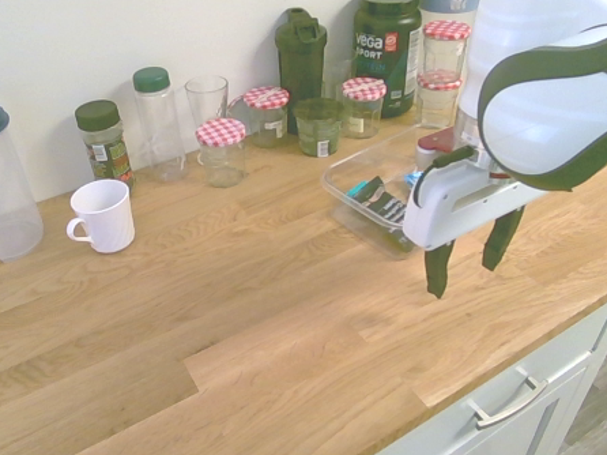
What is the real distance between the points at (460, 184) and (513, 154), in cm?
12.9
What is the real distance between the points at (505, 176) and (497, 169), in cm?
2.2
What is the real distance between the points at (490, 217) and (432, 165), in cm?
11.5
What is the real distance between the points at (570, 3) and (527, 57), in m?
0.096
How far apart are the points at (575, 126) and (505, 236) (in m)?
0.297
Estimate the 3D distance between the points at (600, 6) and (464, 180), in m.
0.172
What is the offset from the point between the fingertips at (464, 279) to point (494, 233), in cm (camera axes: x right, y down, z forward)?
3.1, -5.5, -1.1
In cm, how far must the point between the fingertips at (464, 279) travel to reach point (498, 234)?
6.5
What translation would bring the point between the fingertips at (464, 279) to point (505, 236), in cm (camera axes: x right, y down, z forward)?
3.7, -5.3, -2.4
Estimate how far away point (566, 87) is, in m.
0.334
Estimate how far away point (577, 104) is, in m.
0.331
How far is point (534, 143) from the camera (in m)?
0.356
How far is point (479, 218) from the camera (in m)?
0.546
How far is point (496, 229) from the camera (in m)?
0.618
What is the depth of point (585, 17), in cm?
40.7
